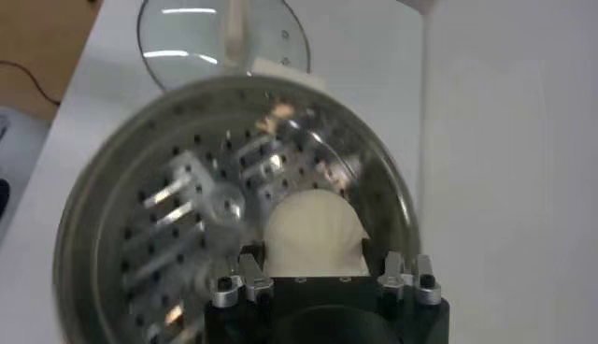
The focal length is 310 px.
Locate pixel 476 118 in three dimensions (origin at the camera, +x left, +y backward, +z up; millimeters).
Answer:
(-294, -513, 100)

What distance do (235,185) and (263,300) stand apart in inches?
7.47

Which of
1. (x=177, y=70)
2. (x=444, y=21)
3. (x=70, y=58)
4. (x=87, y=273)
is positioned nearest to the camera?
(x=87, y=273)

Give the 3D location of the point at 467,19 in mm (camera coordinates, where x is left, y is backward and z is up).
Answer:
(-321, -590, 307)

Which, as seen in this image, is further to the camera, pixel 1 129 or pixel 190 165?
pixel 1 129

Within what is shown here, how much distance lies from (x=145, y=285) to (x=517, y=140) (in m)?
0.499

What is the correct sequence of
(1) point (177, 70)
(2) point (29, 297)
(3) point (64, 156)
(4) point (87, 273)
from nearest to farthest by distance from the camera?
1. (4) point (87, 273)
2. (2) point (29, 297)
3. (3) point (64, 156)
4. (1) point (177, 70)

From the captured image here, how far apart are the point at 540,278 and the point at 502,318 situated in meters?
0.074

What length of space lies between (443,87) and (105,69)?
23.34 inches

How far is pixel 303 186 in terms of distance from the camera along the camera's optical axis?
335 millimetres

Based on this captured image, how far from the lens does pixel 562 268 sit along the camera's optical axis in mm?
348

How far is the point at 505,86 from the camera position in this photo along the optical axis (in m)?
0.473

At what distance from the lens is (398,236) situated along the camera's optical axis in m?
0.309

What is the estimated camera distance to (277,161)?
339mm

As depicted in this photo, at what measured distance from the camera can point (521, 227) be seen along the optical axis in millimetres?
400

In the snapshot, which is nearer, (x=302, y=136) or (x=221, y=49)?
(x=302, y=136)

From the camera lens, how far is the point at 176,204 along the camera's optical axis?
0.981 ft

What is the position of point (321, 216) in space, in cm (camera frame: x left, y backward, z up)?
(-1.5, -23.0, -2.9)

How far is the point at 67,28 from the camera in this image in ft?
3.738

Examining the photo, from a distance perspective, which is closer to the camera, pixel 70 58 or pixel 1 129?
pixel 1 129

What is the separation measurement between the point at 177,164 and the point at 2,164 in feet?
2.602

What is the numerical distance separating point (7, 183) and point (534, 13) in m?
1.175

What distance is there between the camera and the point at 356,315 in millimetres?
131
